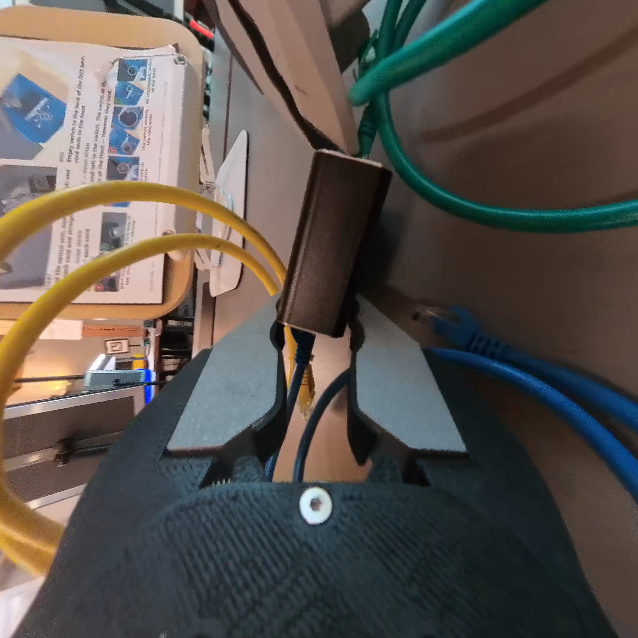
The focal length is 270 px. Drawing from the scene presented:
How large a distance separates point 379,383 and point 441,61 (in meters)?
0.091

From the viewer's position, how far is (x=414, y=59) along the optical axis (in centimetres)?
7.6

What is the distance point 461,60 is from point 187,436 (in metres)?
0.185

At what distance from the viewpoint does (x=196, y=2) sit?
5.941ft

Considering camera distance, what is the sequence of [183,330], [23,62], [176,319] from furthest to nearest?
[183,330], [176,319], [23,62]

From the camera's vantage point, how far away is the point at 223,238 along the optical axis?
16.09 inches

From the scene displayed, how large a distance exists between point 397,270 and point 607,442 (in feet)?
0.331

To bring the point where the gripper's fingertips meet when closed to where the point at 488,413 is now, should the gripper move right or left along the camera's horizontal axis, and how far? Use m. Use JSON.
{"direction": "right", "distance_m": 0.045}

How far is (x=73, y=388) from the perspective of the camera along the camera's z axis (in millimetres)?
3898

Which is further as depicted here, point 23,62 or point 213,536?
point 23,62

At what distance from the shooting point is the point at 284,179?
0.268 metres

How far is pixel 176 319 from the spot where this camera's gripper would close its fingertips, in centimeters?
176.8

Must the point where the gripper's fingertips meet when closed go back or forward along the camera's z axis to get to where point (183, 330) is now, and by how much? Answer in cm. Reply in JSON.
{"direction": "forward", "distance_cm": 169.1}

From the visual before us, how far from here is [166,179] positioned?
273 millimetres

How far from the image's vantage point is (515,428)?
97 mm

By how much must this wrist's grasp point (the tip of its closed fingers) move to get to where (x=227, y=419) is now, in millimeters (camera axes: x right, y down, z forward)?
(-23, 41, -83)

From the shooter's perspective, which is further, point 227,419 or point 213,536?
point 227,419

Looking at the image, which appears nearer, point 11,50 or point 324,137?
point 324,137

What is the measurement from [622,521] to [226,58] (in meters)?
0.733

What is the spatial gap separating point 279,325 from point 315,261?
31 mm

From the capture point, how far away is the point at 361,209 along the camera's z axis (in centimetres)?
9.1

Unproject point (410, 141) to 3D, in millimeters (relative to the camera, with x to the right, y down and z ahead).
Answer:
(49, -95, 143)

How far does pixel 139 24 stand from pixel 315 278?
42.1 centimetres

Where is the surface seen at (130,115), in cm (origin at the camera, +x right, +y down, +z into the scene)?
(-20.0, -21.6, 28.4)

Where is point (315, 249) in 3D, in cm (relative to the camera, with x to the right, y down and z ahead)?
(-0.1, -2.5, 9.6)

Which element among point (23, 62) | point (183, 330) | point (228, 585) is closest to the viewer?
point (228, 585)

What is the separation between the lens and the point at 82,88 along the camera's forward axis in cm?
28.4
